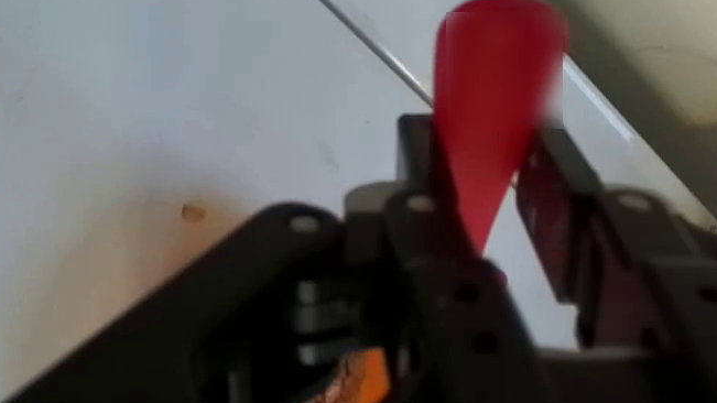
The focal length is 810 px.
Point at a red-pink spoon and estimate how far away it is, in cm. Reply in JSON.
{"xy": [501, 42], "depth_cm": 15.4}
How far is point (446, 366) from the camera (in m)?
0.09
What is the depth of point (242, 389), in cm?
10.3
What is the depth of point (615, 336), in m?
0.12
